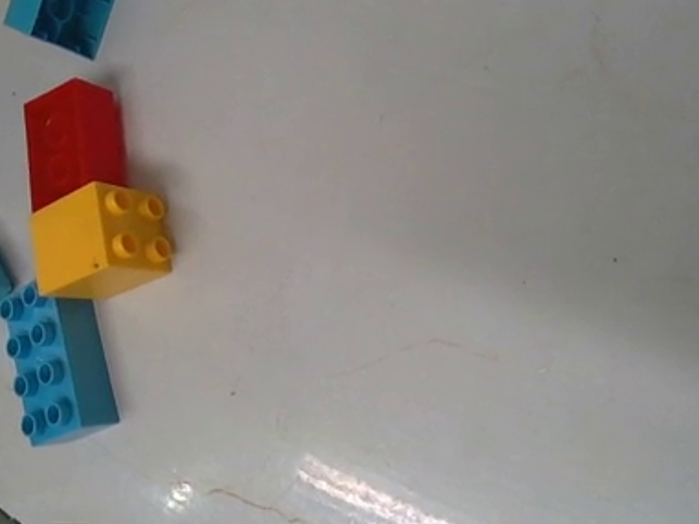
Input: Find the yellow studded brick. Give the pixel, then the depth in centimetres.
Output: [105, 239], 24.5 centimeters
Input: Give a pixel on a red brick, and its distance along the optical axis in centimetres.
Output: [74, 141], 27.1 centimeters
